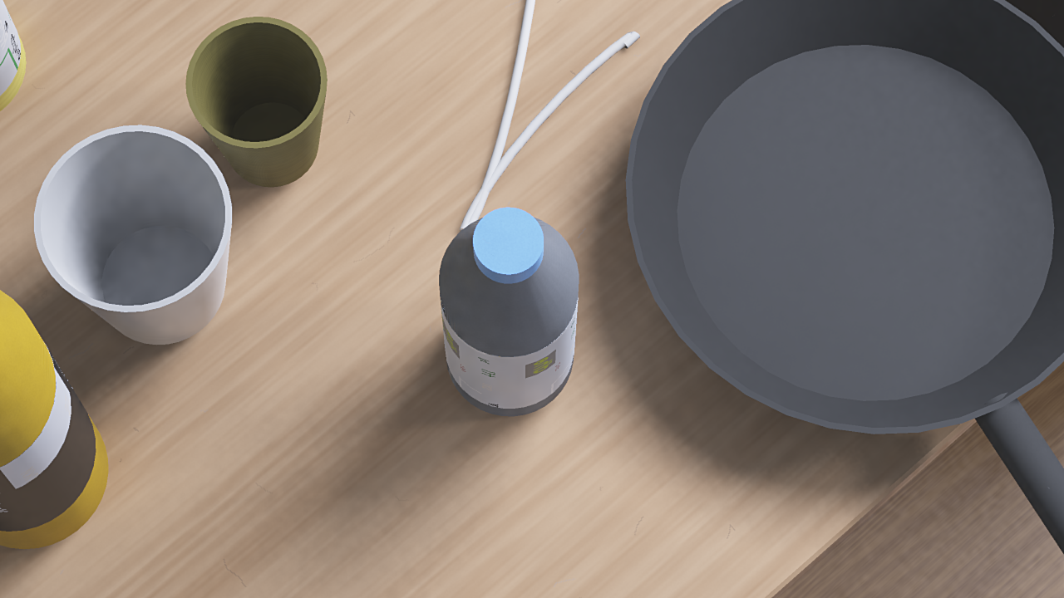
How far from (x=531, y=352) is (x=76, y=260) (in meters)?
0.232

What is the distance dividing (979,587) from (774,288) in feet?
2.352

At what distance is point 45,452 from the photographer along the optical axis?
113.4 cm

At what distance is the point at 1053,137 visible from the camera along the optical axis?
4.258 ft

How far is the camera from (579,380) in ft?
4.191

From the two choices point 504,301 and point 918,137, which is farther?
point 918,137

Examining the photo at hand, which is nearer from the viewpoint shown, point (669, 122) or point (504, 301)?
point (504, 301)

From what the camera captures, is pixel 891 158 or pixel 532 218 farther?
pixel 891 158

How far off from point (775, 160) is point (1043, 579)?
736 mm

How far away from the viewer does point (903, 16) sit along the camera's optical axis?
1.312 metres

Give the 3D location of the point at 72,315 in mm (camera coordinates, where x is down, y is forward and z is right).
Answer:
(8, 1286, -224)

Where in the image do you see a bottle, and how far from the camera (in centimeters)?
(509, 311), 114.0 centimeters

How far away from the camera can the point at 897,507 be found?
1.955m

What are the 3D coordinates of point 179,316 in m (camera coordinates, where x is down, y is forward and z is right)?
(0.008, 1.221, -0.164)

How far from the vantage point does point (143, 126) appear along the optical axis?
121.0 centimetres

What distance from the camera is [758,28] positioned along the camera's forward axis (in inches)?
51.34

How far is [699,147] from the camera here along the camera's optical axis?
1309mm

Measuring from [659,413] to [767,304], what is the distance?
0.249 ft

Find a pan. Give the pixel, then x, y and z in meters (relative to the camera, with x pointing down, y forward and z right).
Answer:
(864, 214), at (-0.042, 1.299, 0.164)
